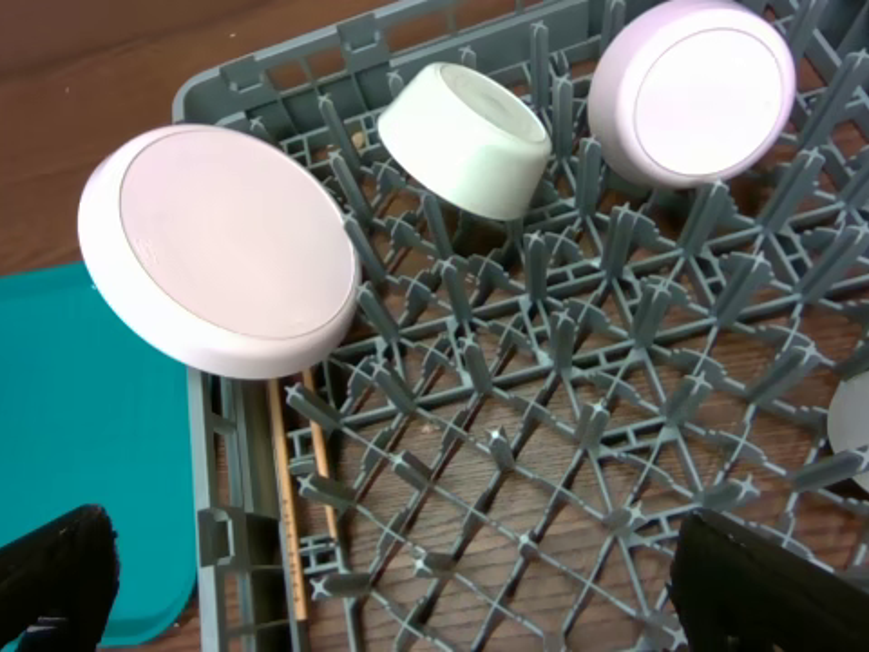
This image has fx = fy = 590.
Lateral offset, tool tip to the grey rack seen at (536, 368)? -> 94 millimetres to the right.
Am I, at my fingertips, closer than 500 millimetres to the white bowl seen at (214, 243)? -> Yes.
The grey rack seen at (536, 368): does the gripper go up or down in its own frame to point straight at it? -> Down.
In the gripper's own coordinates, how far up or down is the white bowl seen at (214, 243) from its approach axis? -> 31 millimetres down.
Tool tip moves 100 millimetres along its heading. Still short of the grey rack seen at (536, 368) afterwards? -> Yes.
